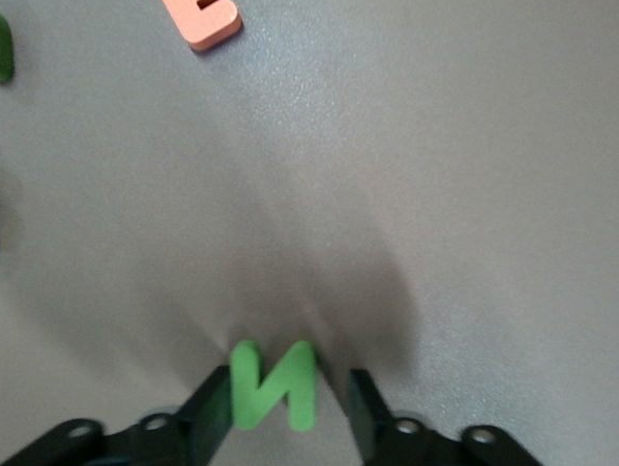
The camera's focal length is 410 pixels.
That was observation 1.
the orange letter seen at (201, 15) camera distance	5 inches
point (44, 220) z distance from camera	6 inches
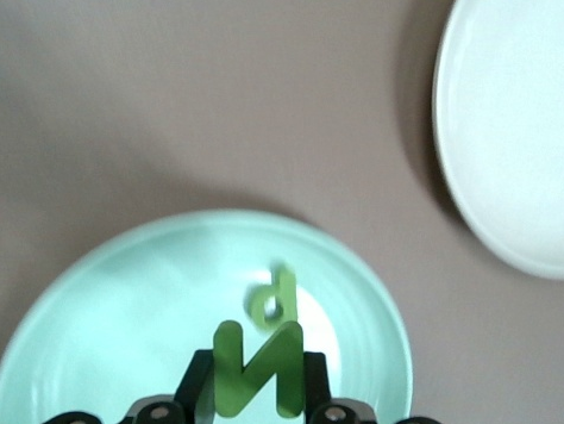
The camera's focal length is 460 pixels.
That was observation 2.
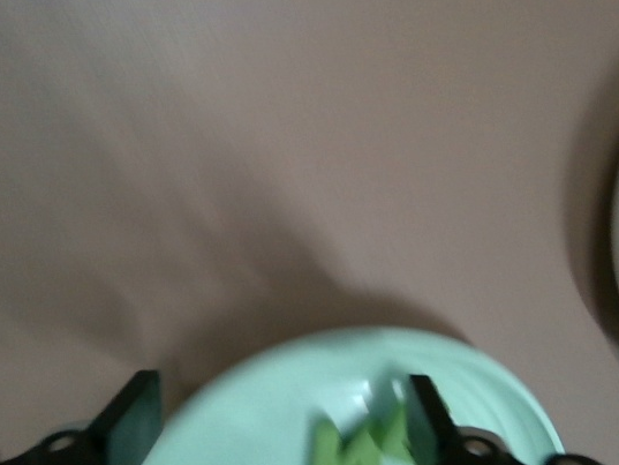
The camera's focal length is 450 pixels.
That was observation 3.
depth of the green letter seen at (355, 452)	7 inches
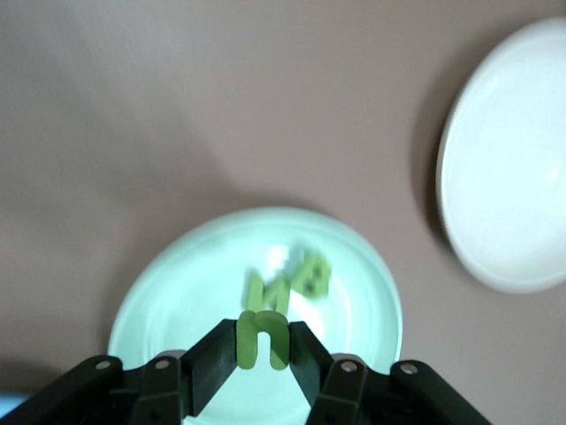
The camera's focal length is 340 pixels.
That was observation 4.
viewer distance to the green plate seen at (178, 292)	9 inches
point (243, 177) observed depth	9 inches
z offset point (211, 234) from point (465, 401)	5 inches
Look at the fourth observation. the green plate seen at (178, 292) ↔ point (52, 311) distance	3 inches
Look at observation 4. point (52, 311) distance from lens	8 inches
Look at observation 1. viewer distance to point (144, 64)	6 inches
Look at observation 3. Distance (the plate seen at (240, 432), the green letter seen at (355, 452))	2 inches
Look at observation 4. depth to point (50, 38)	7 inches
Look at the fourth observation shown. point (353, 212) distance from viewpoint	10 inches
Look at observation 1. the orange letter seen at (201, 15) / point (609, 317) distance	7 inches
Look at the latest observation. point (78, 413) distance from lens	4 inches
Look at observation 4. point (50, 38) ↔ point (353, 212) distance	8 inches
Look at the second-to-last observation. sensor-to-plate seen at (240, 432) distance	7 inches
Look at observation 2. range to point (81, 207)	9 inches
